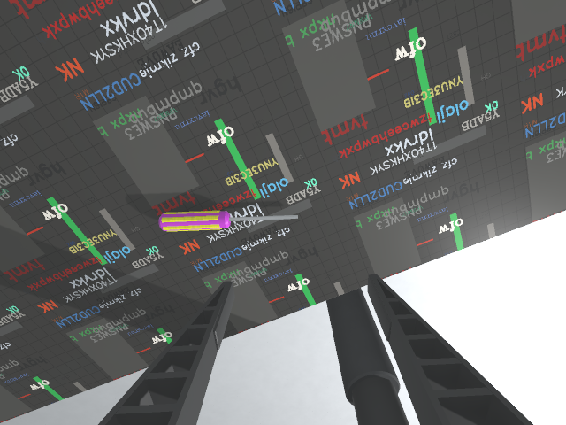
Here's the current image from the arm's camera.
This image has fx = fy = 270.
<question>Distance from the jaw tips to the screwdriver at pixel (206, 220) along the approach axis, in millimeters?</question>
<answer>~142 mm</answer>
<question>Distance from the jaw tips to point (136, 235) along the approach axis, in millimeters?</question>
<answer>~160 mm</answer>
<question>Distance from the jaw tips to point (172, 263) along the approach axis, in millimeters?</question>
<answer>~162 mm</answer>
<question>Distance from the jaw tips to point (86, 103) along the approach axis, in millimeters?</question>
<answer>~159 mm</answer>
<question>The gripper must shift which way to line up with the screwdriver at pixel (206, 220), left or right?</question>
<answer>Left</answer>
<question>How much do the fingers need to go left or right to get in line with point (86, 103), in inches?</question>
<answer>Left: 8.5 in</answer>
